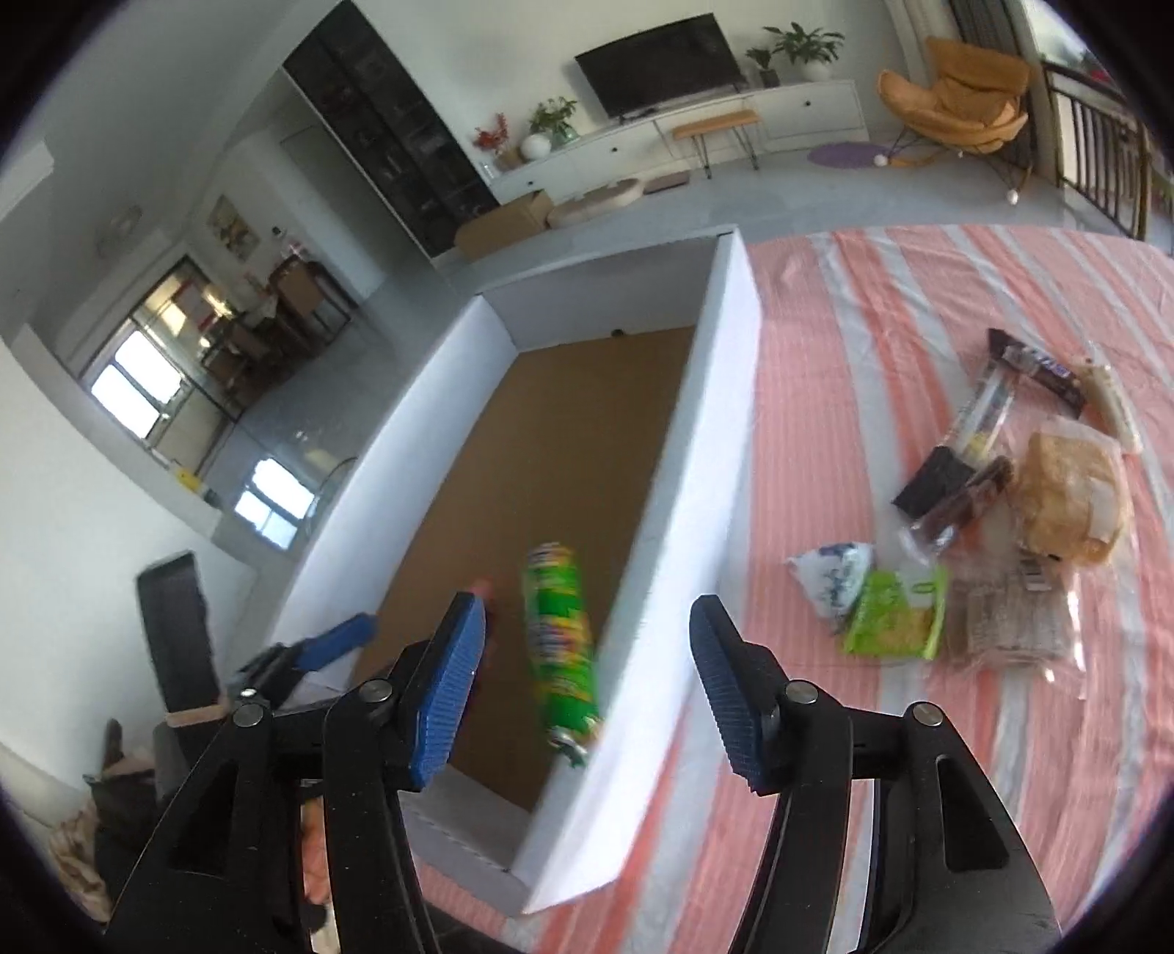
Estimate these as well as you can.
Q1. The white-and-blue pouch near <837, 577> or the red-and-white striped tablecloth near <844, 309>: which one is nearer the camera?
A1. The white-and-blue pouch.

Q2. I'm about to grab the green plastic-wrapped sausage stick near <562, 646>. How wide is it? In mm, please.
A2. 25 mm.

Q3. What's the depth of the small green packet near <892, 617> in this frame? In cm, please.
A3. 18.9 cm.

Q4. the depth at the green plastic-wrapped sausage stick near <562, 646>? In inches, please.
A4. 6.6 in.

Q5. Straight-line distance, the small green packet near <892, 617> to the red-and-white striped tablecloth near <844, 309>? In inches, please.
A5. 11.7 in.

